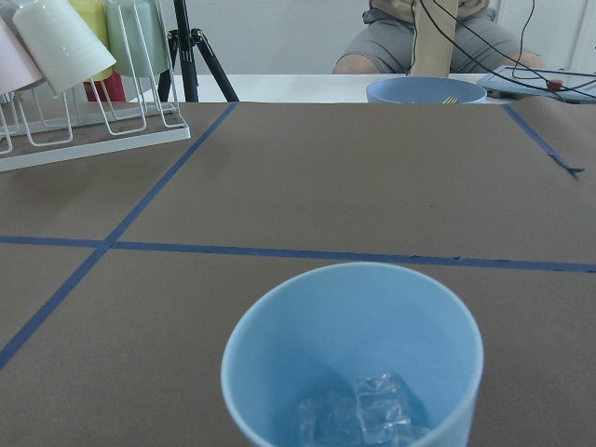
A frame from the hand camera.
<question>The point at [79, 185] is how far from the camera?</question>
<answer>0.437 m.</answer>
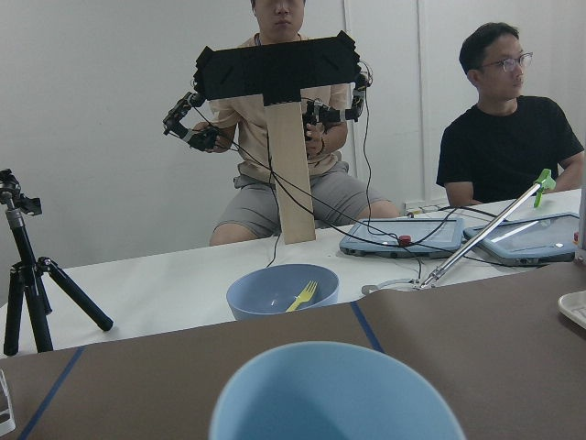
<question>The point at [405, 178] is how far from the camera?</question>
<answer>2.615 m.</answer>
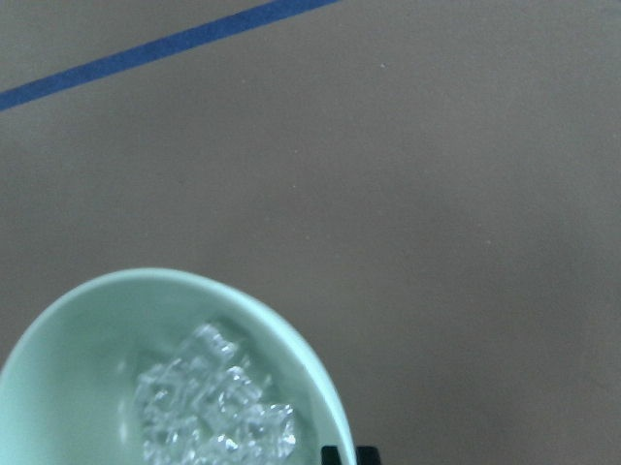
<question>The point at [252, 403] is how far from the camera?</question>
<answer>0.191 m.</answer>
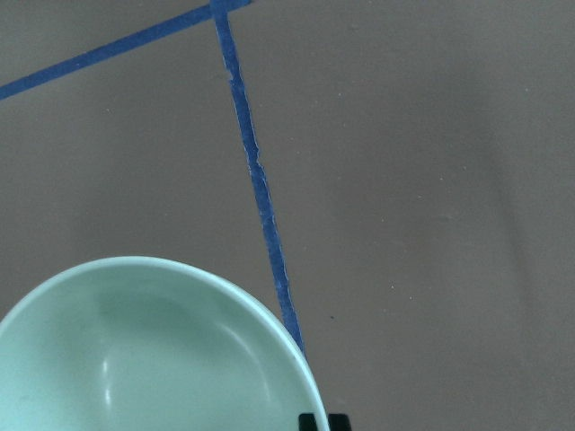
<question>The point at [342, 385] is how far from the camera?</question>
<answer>0.268 m.</answer>
